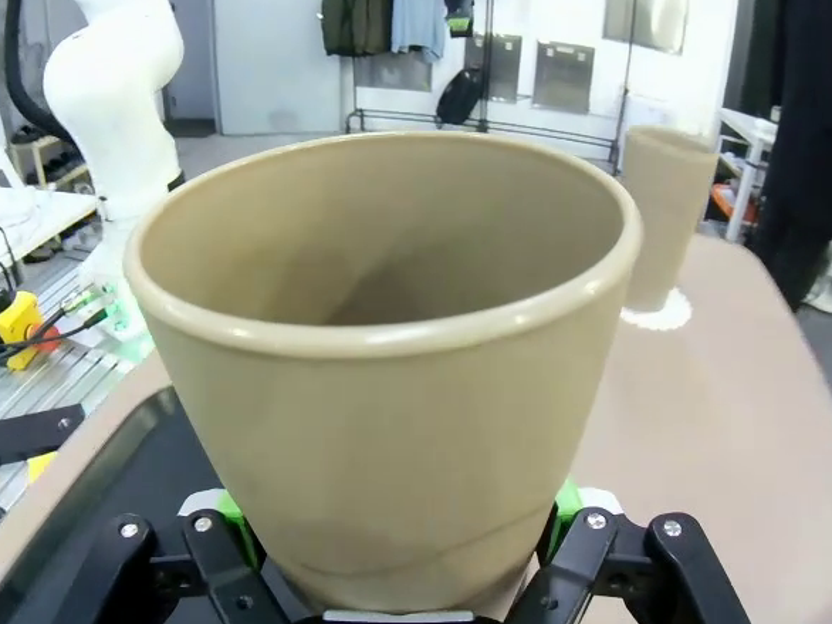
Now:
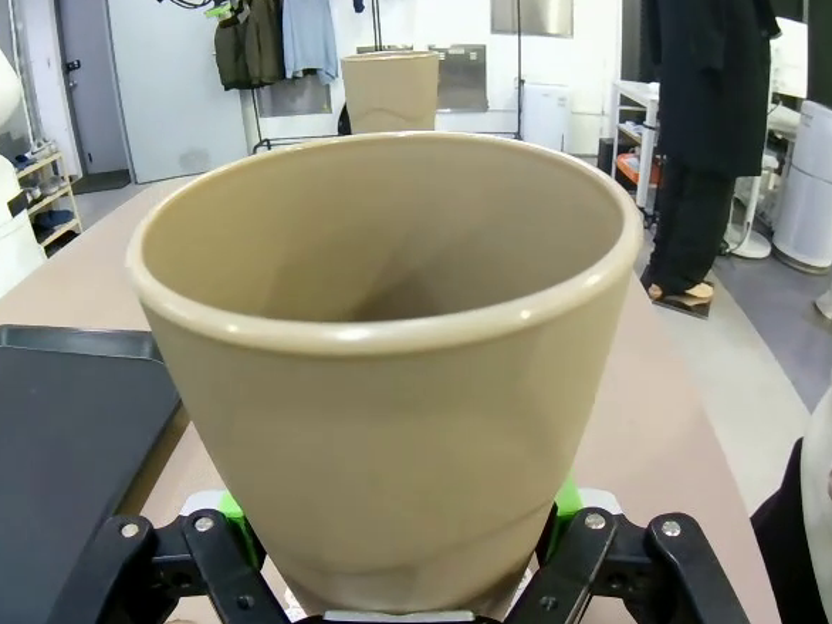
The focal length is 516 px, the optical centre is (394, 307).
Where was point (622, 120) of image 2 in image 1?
[723, 149]
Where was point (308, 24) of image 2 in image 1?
[420, 1]
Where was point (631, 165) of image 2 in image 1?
[726, 197]
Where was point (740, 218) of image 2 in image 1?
[822, 270]
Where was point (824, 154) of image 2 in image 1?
out of view
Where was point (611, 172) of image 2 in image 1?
[704, 199]
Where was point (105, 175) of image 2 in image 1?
[189, 122]
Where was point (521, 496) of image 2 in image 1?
on the gripper
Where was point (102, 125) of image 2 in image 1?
[192, 72]
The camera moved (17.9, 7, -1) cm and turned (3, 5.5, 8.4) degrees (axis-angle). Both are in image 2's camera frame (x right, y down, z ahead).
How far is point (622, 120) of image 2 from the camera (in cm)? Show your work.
Match in image 1: (723, 149)
Lens distortion: too large to triangulate
Depth: about 280.5 cm
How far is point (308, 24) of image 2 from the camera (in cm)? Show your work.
Match in image 1: (420, 1)
Lens distortion: too large to triangulate
Depth: about 319.9 cm
